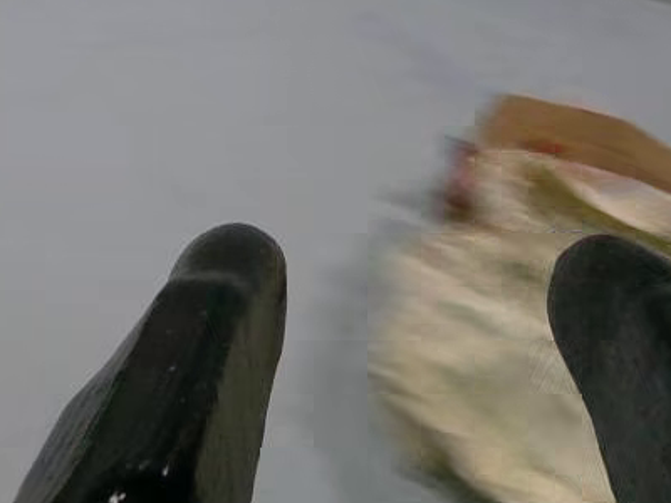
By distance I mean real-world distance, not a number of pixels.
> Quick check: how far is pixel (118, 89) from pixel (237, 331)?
approximately 27.4 cm
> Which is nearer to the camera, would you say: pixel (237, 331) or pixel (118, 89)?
pixel (237, 331)
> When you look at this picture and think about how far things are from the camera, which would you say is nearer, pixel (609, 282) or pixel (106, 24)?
pixel (609, 282)
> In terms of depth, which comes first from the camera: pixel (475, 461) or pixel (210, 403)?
pixel (210, 403)
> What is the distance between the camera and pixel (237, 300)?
approximately 7.6 cm
